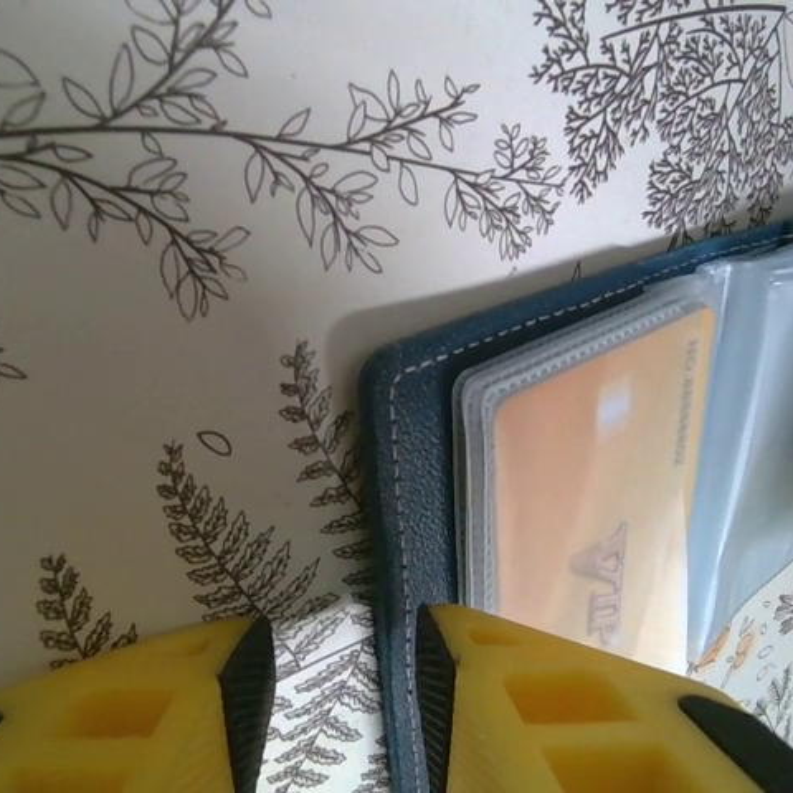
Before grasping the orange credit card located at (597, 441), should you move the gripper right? yes
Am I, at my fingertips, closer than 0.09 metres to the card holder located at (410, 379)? yes
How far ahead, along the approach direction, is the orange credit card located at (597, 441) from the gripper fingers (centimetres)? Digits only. 2.2
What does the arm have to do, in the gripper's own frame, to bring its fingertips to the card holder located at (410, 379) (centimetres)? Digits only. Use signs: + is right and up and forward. 1.0, 3.6, 1.0
